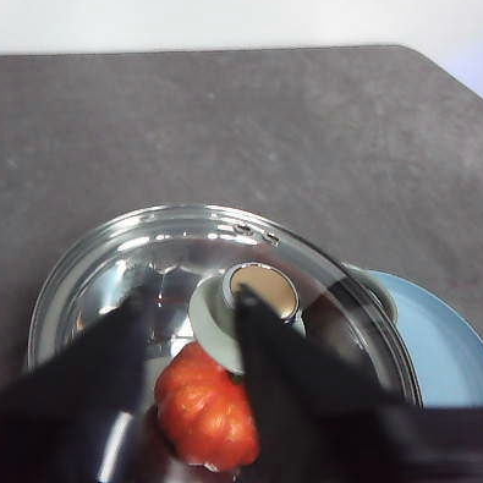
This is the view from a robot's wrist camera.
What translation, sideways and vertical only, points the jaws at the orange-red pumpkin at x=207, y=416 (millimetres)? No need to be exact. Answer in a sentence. You'd go 9 millimetres to the right and 172 millimetres down.
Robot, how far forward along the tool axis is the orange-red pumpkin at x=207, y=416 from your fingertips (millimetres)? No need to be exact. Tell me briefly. Around 150 millimetres to go.
